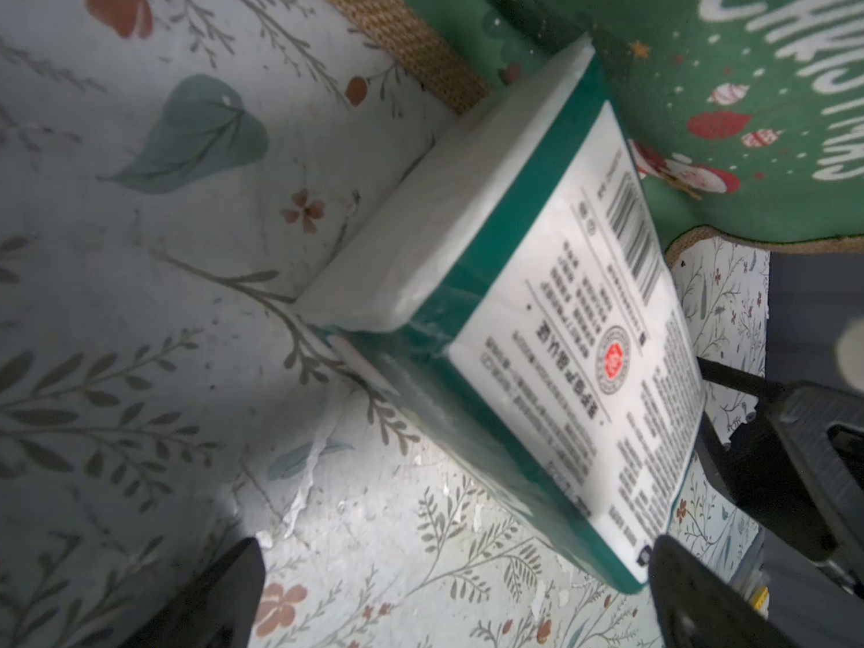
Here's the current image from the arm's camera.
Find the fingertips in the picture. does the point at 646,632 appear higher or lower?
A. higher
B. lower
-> B.
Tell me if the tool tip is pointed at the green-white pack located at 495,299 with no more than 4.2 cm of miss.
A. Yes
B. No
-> B.
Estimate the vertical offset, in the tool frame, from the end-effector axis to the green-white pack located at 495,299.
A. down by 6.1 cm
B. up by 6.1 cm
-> B.
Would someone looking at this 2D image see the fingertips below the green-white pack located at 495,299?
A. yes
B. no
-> A.
